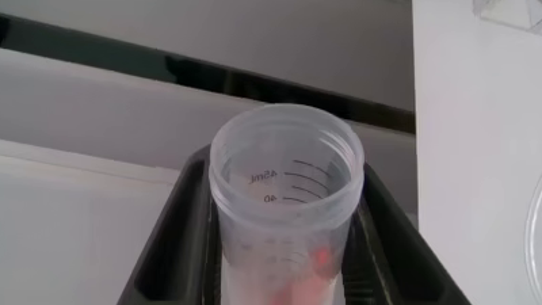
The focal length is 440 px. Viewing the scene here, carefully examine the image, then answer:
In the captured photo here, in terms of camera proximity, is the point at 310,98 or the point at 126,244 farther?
the point at 310,98

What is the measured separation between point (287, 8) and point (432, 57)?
1.21 meters

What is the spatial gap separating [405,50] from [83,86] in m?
1.16

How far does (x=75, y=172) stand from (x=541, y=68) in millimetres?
739

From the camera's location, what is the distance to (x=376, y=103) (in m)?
1.60

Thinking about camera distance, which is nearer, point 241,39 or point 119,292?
point 119,292

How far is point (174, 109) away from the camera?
40.47 inches

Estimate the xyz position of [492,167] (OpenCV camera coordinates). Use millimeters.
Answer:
(156, 11, 323)

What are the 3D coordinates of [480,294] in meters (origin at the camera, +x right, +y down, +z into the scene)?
(0.143, 0.098, 0.307)

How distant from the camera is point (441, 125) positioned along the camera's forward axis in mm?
397

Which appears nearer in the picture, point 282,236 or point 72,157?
point 282,236

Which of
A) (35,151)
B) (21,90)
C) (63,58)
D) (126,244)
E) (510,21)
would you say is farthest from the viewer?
(63,58)

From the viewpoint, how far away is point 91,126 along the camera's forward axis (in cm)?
102.2

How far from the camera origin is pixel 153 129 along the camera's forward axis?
104.0cm

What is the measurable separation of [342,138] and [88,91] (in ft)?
3.27

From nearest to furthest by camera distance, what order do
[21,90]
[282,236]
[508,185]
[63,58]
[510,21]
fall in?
1. [282,236]
2. [510,21]
3. [508,185]
4. [21,90]
5. [63,58]

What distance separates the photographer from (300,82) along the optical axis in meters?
1.54

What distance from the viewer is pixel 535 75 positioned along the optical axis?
30.5 centimetres

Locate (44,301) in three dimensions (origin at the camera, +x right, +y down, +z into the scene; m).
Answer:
(-0.504, 0.330, 0.912)

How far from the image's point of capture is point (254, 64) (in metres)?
1.50

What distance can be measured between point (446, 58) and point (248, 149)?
0.35 meters

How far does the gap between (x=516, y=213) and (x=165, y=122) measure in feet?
2.82

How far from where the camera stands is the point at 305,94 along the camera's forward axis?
5.263 ft
